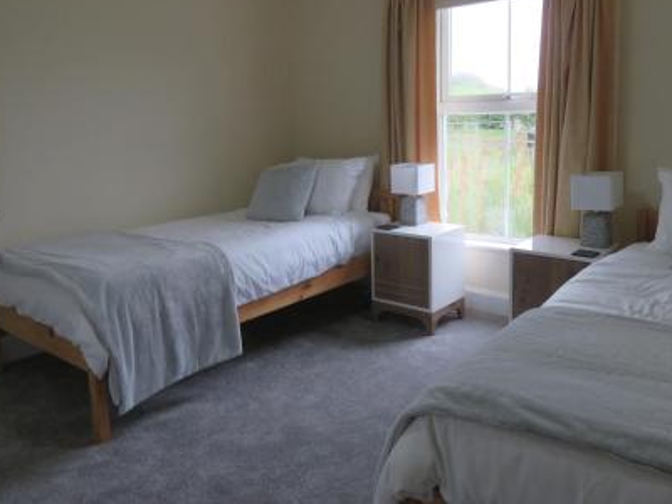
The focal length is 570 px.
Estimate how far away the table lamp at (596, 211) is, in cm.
288.9
